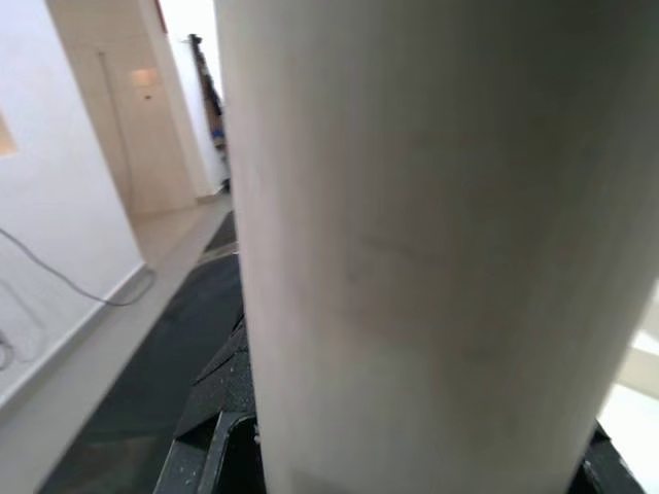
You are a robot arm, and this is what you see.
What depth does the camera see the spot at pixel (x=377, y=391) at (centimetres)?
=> 5.1 cm
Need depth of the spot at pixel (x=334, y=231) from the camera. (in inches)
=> 1.8 in
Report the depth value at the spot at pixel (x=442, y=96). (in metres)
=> 0.040 m
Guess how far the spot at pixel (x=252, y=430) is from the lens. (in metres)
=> 0.063 m
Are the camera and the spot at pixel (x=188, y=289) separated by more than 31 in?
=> No
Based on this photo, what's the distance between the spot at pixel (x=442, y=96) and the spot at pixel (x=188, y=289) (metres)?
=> 0.527 m
